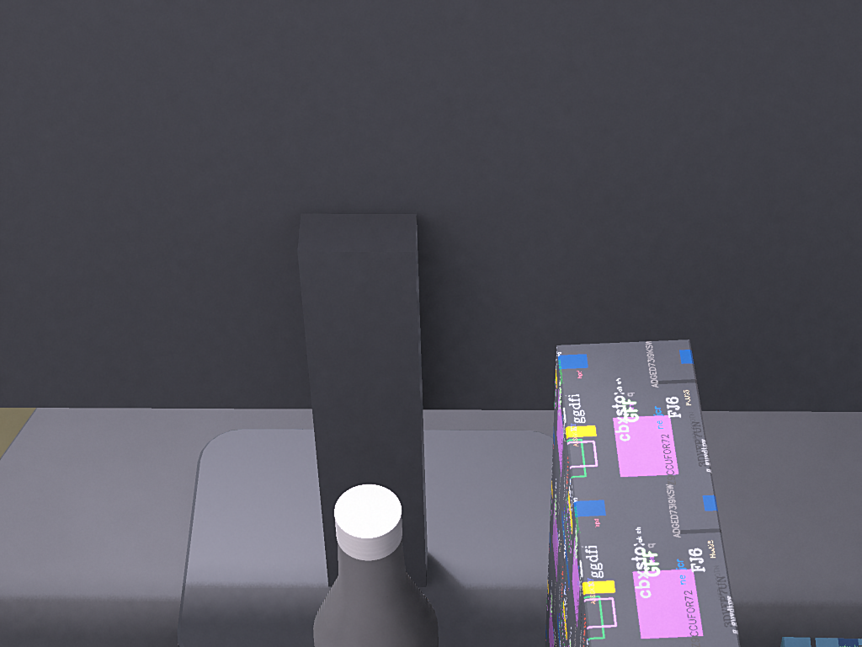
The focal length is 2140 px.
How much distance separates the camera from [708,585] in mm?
833

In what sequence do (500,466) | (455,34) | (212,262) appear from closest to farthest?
(455,34) < (212,262) < (500,466)

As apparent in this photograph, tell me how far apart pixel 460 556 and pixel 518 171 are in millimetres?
298

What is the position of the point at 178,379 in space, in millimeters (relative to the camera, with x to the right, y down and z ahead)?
(-131, 29, 1109)

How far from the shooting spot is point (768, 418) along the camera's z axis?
1.287 metres

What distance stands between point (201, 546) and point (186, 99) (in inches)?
13.46

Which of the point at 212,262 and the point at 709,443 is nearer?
the point at 212,262

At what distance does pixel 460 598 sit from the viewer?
119.1 centimetres

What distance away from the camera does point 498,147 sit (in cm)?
98.1

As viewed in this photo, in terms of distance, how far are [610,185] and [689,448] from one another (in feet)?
0.549

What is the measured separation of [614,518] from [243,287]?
10.90 inches

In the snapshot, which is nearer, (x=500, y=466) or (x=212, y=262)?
(x=212, y=262)

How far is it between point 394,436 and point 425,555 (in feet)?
0.346

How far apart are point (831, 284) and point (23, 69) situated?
40.0 centimetres

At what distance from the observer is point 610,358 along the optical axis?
913 mm

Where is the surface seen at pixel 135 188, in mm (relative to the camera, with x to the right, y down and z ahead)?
(-139, -64, 1006)

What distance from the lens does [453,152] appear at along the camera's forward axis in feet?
3.231

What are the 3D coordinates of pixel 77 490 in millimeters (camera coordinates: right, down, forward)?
(-208, 99, 1259)

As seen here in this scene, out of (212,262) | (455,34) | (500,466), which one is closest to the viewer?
(455,34)

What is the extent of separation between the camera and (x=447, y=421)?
4.230ft

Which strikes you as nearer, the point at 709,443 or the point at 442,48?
the point at 442,48

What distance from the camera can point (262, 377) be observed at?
3.629 ft

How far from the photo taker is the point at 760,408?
1.115m
